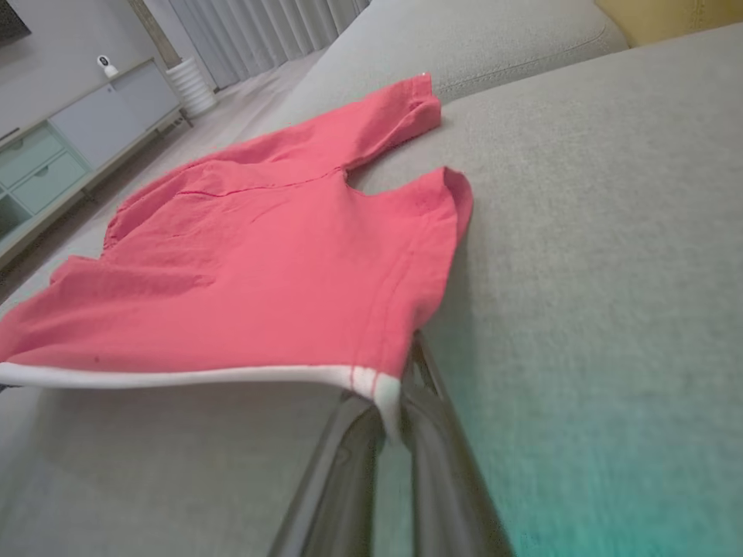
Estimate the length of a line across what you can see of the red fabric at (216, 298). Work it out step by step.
Real size ≈ 21.5 cm
Edges: (43, 365), (471, 201)
Size in pixels = √((471 - 43)² + (365 - 201)²) = 458 px
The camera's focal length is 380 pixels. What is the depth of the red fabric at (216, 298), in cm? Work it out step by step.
Depth = focal length · real size / size in pixels = 380 · 21.5 / 458 = 17.8 cm
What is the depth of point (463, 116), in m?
0.278
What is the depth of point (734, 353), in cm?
10.7
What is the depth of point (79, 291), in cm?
21.4
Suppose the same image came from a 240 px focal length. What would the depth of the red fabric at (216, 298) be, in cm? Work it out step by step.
Depth = focal length · real size / size in pixels = 240 · 21.5 / 458 = 11.3 cm
